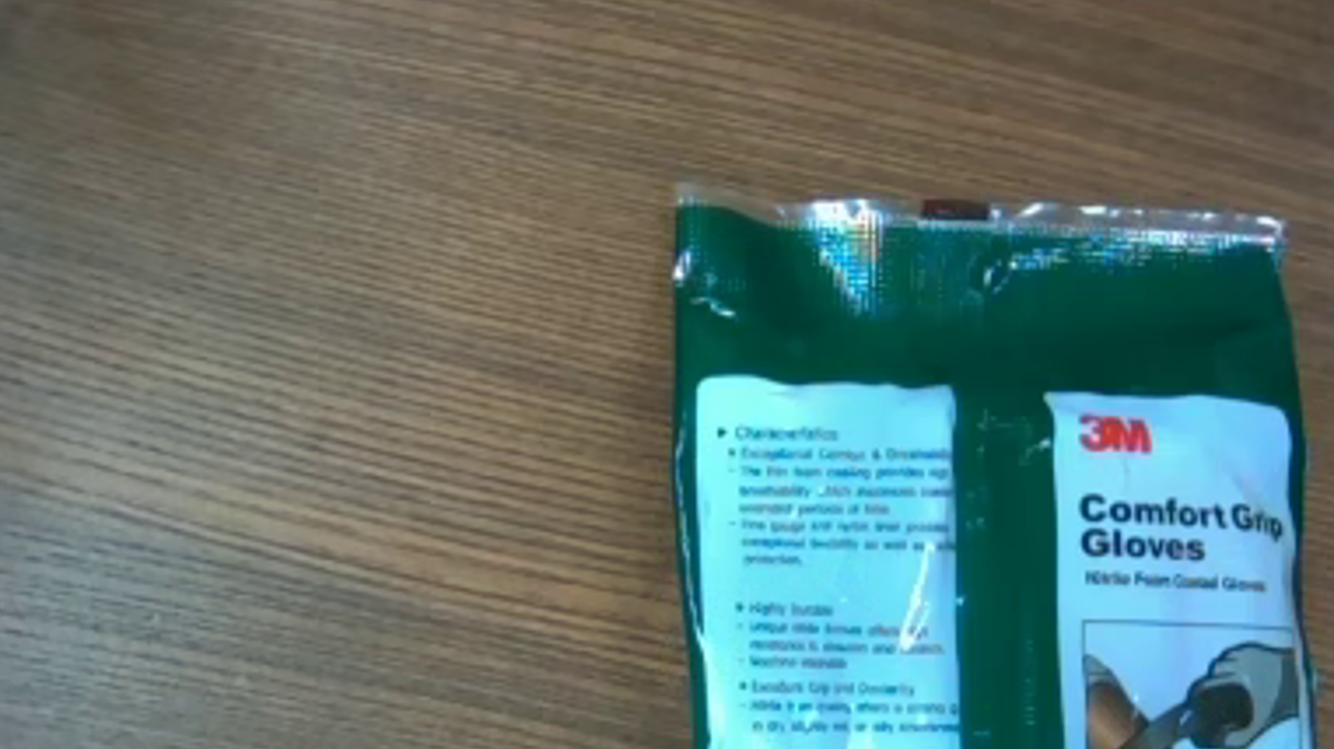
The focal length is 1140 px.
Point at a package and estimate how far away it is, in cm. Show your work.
Position in the image: (989, 442)
Edges: (696, 683), (1308, 675)
Size in pixels = √((1308 - 696)² + (683 - 675)²) = 612 px
Real size ≈ 12.7 cm
Distance = focal length · real size / size in pixels = 1140 · 12.7 / 612 = 23.7 cm
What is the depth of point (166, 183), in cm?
24.0
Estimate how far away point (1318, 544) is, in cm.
24.6
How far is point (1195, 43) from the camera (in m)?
0.26
